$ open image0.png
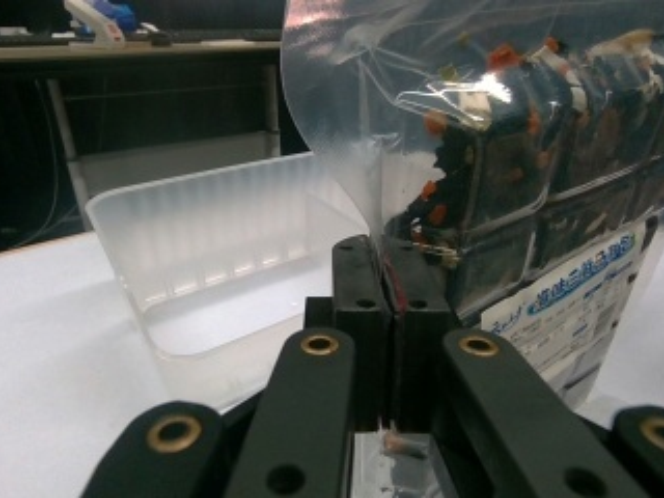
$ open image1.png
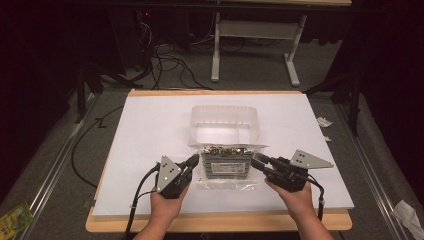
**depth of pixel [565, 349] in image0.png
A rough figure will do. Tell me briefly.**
Roughly 7 in from the viewpoint.

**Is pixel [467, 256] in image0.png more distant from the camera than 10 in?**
Nope

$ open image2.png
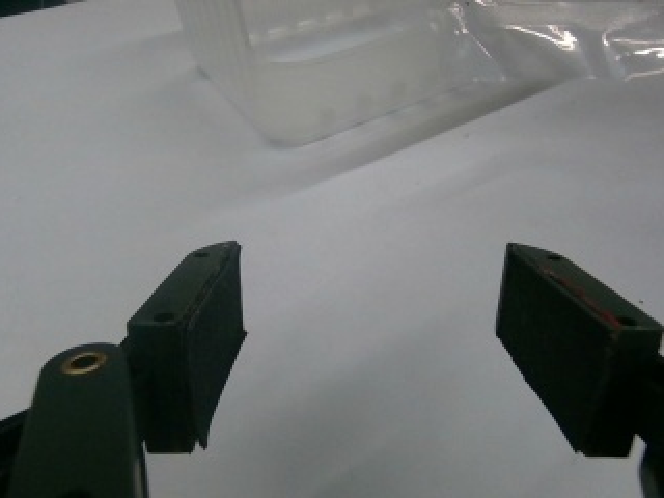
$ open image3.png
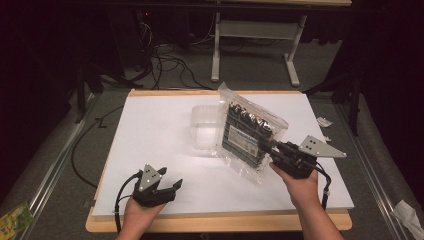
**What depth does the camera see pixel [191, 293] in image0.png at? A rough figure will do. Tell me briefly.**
Around 14 in.

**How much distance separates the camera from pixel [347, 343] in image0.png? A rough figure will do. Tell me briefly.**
It's about 3 in away.

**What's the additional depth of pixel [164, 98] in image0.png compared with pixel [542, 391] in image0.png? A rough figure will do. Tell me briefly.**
by 60 in

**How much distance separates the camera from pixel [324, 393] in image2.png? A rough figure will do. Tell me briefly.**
That's 6 in.

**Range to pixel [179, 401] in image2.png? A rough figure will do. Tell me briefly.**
It's about 3 in away.

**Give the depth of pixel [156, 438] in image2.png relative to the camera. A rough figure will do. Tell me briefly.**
Roughly 3 in from the viewpoint.

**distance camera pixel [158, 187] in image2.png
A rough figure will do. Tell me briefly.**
Roughly 9 in.

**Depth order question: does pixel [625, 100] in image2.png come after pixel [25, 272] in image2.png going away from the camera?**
Yep

